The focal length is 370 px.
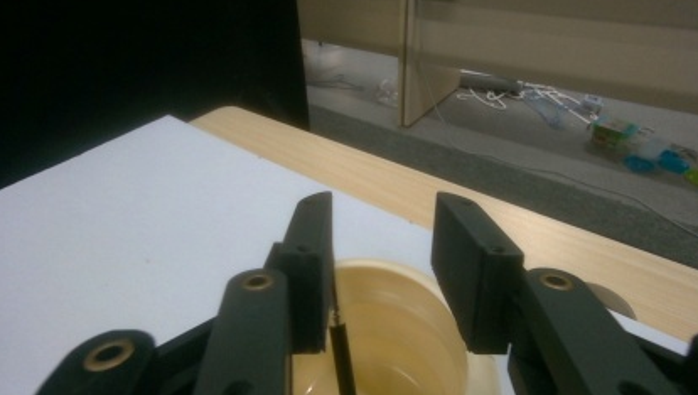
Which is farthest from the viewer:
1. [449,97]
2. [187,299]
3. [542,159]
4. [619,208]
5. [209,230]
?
[449,97]

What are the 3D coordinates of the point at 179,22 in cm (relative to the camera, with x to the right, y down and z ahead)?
(-39.3, -40.5, 84.6)

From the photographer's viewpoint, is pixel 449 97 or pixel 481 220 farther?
pixel 449 97

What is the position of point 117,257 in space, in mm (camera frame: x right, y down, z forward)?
(-197, 51, 311)

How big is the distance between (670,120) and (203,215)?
6.954 ft

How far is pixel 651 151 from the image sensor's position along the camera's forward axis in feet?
4.986

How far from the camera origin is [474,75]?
206.9 cm

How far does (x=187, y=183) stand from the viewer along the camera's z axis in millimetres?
388

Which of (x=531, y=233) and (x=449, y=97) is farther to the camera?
(x=449, y=97)

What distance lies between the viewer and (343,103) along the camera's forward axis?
6.740 ft

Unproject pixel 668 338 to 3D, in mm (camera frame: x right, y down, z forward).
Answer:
(209, 92, 238)

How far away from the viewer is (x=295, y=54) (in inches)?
45.91

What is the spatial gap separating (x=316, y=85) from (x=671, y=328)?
7.262 feet

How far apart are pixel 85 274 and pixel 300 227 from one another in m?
0.302

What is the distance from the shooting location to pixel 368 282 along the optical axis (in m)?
0.172

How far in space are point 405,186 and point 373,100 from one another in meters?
1.747

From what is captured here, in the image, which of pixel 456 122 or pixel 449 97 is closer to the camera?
pixel 456 122

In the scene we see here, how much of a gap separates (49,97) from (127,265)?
0.575m

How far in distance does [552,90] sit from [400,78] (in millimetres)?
985

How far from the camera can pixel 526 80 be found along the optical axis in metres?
1.396

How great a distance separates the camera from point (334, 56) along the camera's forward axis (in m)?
2.559

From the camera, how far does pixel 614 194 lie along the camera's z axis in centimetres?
139.0

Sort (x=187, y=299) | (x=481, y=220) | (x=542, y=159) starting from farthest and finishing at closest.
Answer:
(x=542, y=159), (x=187, y=299), (x=481, y=220)
